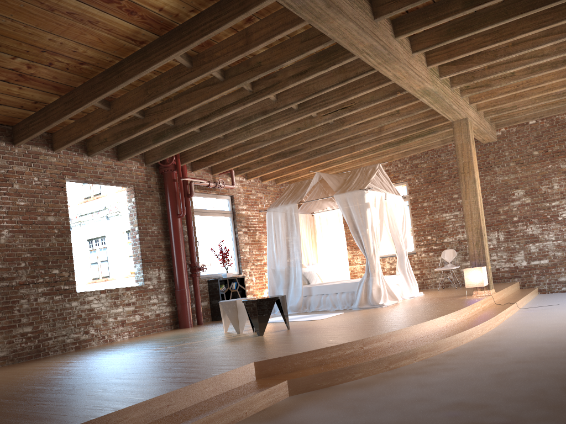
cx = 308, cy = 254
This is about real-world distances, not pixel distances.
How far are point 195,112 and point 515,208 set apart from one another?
7.09m

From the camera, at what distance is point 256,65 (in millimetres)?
6126

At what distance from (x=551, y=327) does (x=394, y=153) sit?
6207mm

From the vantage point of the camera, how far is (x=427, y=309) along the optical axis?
285 inches

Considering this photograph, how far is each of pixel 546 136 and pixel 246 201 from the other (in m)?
6.68

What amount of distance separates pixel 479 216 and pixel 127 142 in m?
6.22

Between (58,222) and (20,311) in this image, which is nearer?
(20,311)

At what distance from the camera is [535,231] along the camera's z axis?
34.2 ft

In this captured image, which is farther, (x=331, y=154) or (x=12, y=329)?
(x=331, y=154)

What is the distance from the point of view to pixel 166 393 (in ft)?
11.9

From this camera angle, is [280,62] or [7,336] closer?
[280,62]

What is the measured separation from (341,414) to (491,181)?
8679 millimetres

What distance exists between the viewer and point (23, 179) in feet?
23.3

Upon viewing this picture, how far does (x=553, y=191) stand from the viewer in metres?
10.2

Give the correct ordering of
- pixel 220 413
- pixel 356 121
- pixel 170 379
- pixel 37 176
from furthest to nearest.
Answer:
pixel 356 121 > pixel 37 176 > pixel 170 379 > pixel 220 413

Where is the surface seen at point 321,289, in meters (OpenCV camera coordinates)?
(0.28, 0.66, 9.23)

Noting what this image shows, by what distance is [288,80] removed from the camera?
21.6 feet

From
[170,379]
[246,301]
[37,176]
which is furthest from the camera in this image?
[37,176]

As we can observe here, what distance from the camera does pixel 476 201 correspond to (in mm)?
8510

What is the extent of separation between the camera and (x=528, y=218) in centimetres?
1049

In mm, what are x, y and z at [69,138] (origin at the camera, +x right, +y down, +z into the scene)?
(-3574, -1739, 7309)

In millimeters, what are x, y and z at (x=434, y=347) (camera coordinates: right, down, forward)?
(1398, 1023, 5331)

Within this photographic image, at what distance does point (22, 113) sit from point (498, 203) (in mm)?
9162
